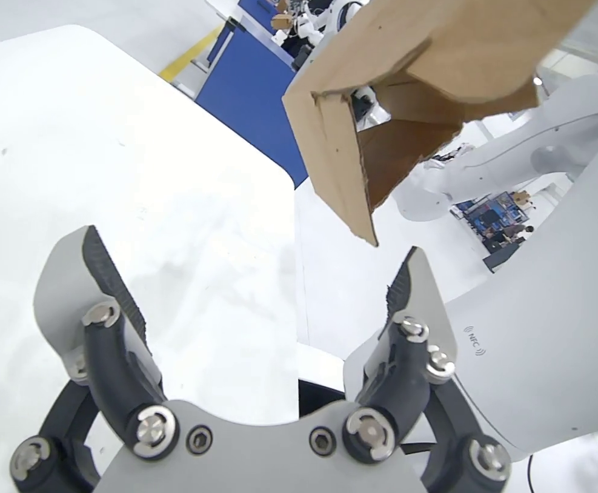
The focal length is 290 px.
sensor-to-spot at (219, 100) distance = 1.138 m.
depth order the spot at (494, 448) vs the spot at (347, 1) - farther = The spot at (347, 1).
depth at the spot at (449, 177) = 0.546 m.
